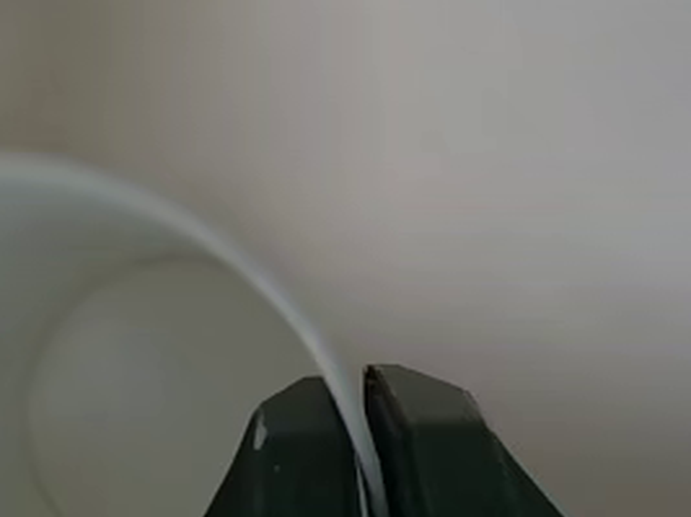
Q1. Judge whether pixel (433,461) lies more than 10 centimetres away from the camera. Answer yes or no.
A1. No

Q2. Is the separation between pixel (280,427) and the camera under 6 centimetres? Answer yes or no.
A2. No

Q3. What is the distance between the camera and pixel (495,210) (centimetres)? Tell me briefly.
A3. It's about 18.3 centimetres away.

Q4. how far away is pixel (104,394) from the camera in this shot
Answer in centimetres. Tell me briefly.
A4. About 14.4 centimetres.

Q5. How far away does pixel (405,487) sit from the point where this was shot (centimetres)? Tell me briefly.
A5. 7.2 centimetres, roughly.

Q6. Find the distance between pixel (363,500) and the camera. Answer in centimetres. Tell me briefly.
A6. Its depth is about 7.9 centimetres.

